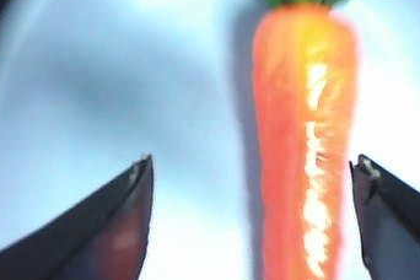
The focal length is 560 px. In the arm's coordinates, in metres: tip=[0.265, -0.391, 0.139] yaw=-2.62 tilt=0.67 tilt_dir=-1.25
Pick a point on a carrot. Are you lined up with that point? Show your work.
Carrot: pixel (305, 135)
Where the gripper would land if lowered straight down: (213, 202)
Offset right in the picture ≈ 0.031 m
Offset up in the picture ≈ 0.022 m
Picture right, in the arm's axes = (cos(yaw), sin(yaw)) = (cos(-2.62), sin(-2.62)) = (-0.867, -0.498)
Picture up, in the arm's axes = (-sin(yaw), cos(yaw)) = (0.498, -0.867)
Move = offset right × picture right + offset up × picture up = 0.031 × (-0.867, -0.498) + 0.022 × (0.498, -0.867) = (-0.016, -0.035) m
Target = tip + move = (0.265, -0.391) + (-0.016, -0.035) = (0.249, -0.426) m
Length of the move = √((-0.016)² + (-0.035)²) = 0.038 m
Lined up (within 0.02 m)? 0.038 ≥ 0.02, so no
